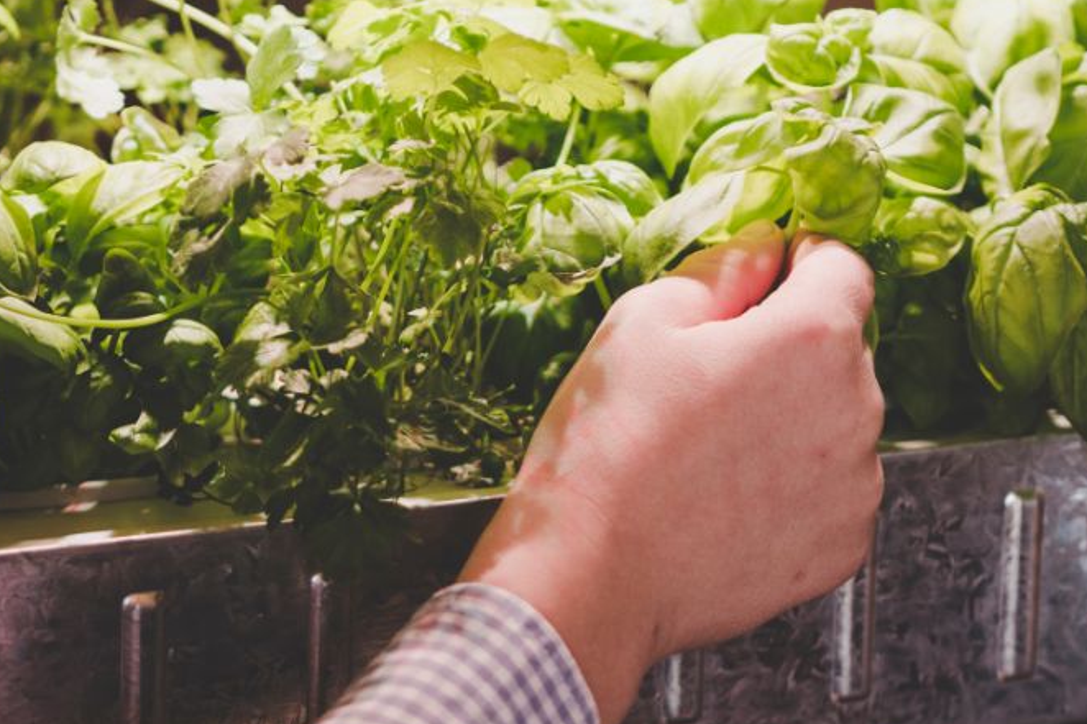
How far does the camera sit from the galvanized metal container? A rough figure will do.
95 centimeters
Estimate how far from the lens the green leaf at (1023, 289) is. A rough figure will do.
92 centimeters
